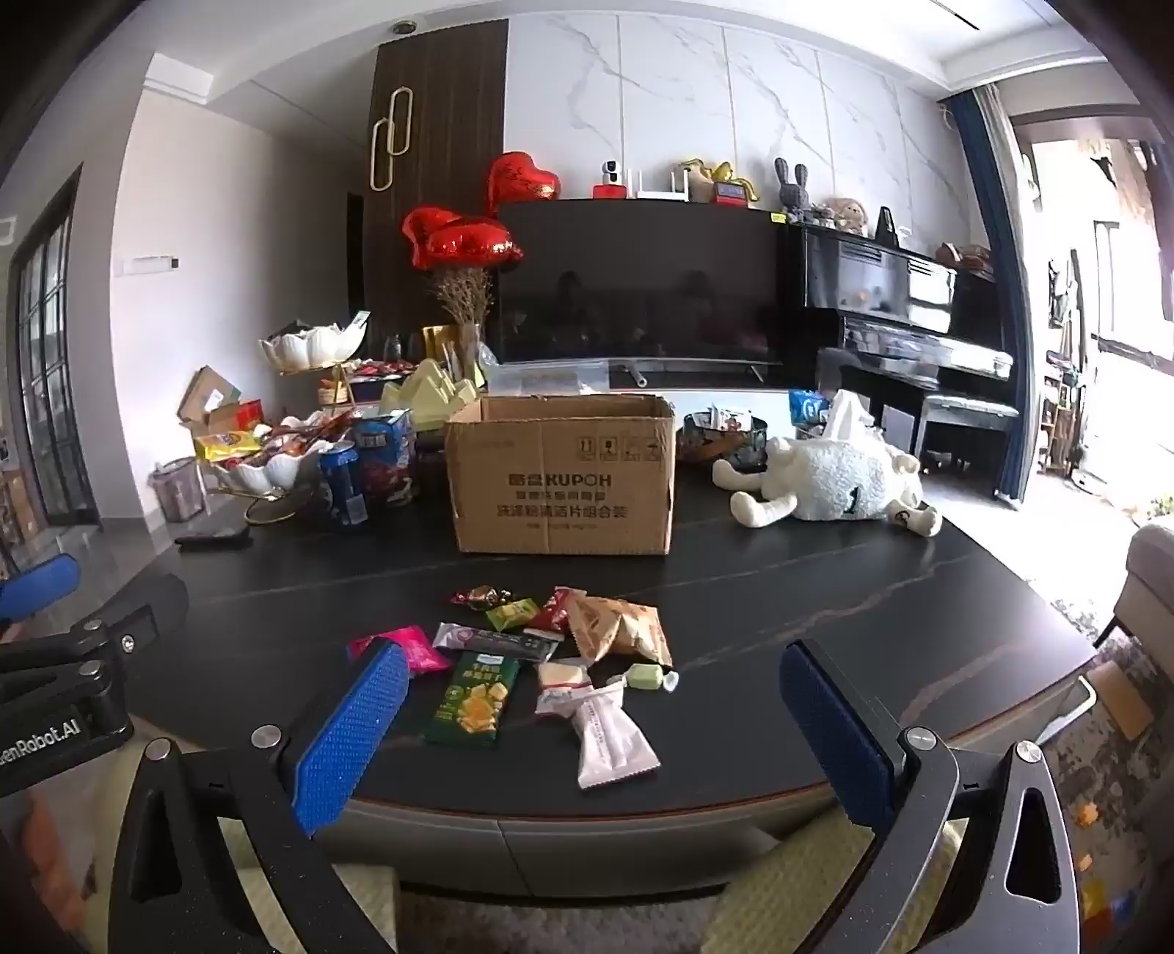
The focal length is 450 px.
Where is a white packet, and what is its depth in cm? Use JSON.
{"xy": [613, 753], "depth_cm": 25.2}
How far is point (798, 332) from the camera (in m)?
1.69
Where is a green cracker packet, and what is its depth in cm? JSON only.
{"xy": [467, 717], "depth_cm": 28.3}
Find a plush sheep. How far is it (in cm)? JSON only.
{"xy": [821, 478], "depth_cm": 53.3}
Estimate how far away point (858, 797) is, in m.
0.06
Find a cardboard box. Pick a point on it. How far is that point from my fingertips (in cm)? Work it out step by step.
Where the fingertips would meet: pixel (597, 629), depth ~ 12.9 cm
Cardboard box: pixel (544, 475), depth ~ 45.5 cm
Ahead = object depth - fingertip depth = 45.5 - 12.9 = 32.6 cm
Right of the fingertips ~ -5.2 cm
Down from the fingertips ~ -6.7 cm
Straight-line distance = sqrt(ahead**2 + right**2 + down**2) = sqrt(32.6**2 + (-5.2)**2 + (-6.7)**2) = 33.7 cm
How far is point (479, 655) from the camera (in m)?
0.34
